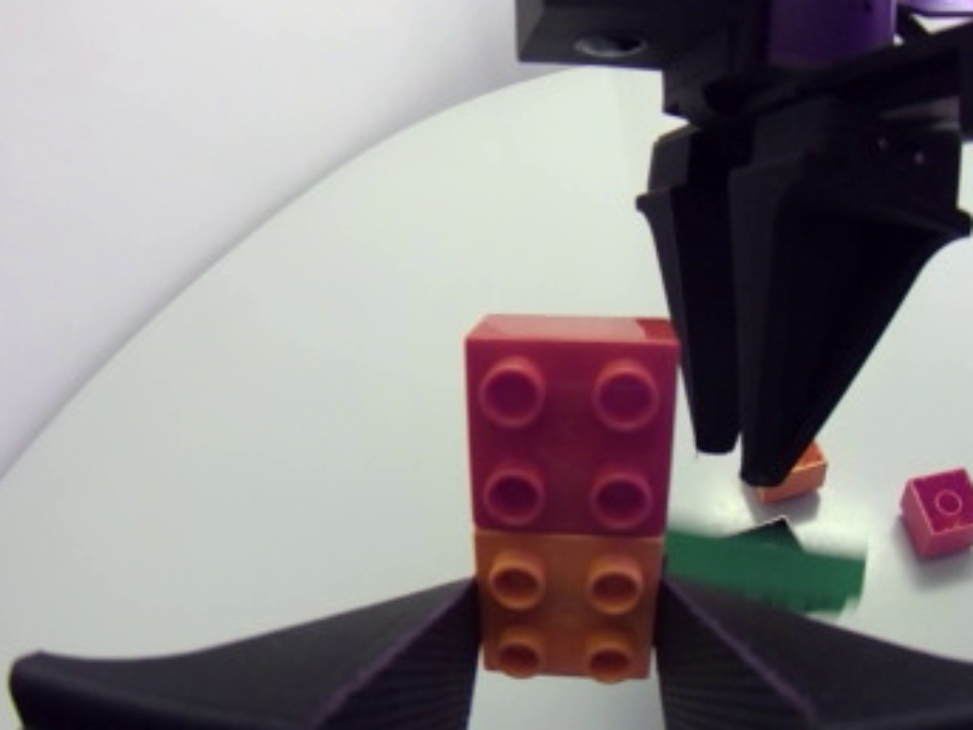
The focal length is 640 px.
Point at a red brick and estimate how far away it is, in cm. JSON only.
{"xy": [569, 428], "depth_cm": 9.7}
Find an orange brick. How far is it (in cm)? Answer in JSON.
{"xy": [569, 609], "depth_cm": 10.5}
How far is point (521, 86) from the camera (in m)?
0.812
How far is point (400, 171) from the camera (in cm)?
66.2
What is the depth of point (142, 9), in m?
0.440
